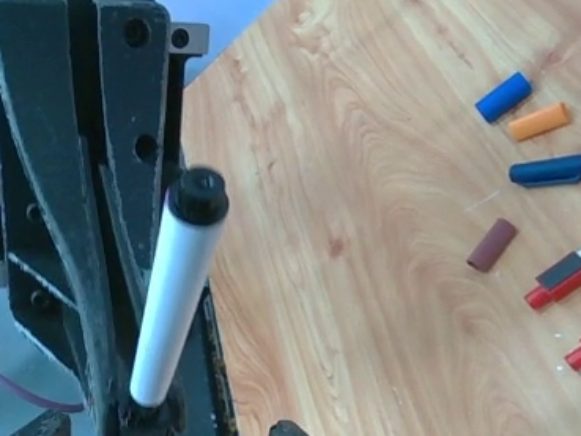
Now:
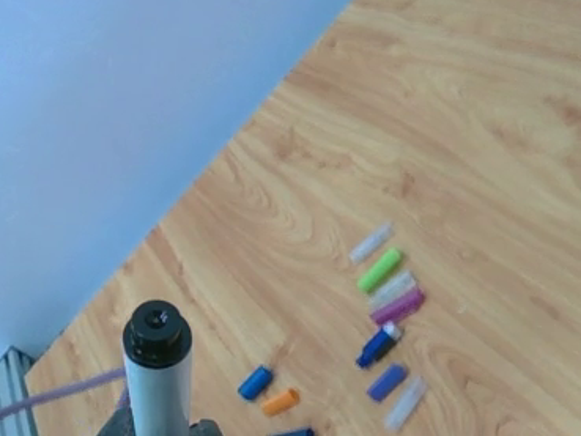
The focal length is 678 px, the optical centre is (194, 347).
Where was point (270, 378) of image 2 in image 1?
[527, 92]
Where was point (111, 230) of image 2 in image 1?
out of view
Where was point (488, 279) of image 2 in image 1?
out of view
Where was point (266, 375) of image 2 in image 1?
[523, 87]
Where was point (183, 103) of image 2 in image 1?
out of view
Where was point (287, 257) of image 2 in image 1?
out of view
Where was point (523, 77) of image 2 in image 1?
out of view
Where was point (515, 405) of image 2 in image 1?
out of view
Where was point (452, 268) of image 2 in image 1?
out of view
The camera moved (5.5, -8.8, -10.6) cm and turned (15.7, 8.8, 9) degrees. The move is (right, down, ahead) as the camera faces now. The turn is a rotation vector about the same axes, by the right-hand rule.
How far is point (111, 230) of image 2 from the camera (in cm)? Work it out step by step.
In image 1: out of view, so can't triangulate
Depth by eye ≈ 89.8 cm
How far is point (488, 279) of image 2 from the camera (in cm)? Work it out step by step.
In image 1: out of view, so can't triangulate
Depth by eye ≈ 47.7 cm
